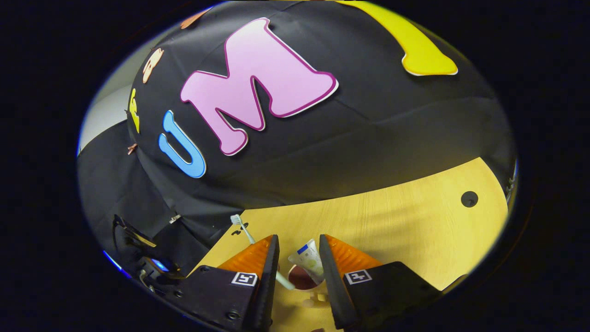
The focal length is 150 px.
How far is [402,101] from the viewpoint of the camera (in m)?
0.194

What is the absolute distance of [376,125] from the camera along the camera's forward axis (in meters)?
0.247

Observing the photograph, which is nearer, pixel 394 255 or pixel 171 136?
pixel 394 255

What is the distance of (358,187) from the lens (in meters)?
0.392

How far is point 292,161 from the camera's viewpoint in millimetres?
377

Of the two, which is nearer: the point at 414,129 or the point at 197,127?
the point at 414,129

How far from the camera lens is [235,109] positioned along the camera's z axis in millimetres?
305

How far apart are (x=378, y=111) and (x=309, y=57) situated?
0.170 meters

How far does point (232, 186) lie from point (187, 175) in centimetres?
34.0

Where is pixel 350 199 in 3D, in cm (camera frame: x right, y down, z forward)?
(16.7, 10.4, 42.3)

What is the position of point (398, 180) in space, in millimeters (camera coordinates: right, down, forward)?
(278, 33, 328)

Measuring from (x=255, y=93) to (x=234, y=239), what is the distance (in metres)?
0.682

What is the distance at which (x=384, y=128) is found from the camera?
9.69 inches

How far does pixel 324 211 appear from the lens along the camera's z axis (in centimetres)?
44.5

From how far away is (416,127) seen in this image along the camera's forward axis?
215 millimetres

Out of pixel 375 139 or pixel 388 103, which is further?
pixel 375 139

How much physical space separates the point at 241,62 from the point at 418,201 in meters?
0.538

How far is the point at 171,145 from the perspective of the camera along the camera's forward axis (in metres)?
0.480

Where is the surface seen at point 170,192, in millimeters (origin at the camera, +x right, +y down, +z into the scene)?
(-881, 185, 755)

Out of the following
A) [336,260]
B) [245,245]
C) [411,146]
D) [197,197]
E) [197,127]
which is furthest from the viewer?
[197,197]

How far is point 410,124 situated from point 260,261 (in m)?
0.338

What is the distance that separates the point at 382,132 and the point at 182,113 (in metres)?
0.572

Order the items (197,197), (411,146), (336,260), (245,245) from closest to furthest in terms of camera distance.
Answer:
(336,260) < (411,146) < (245,245) < (197,197)
